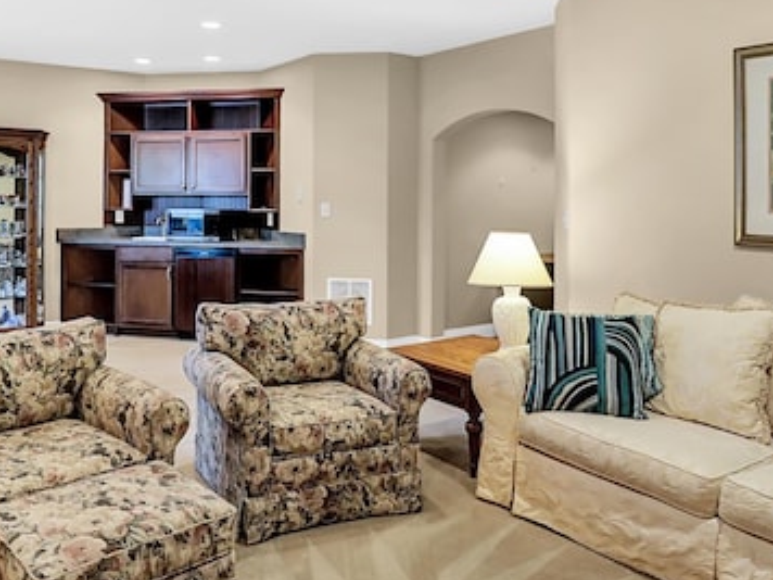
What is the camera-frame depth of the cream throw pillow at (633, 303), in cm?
333.2
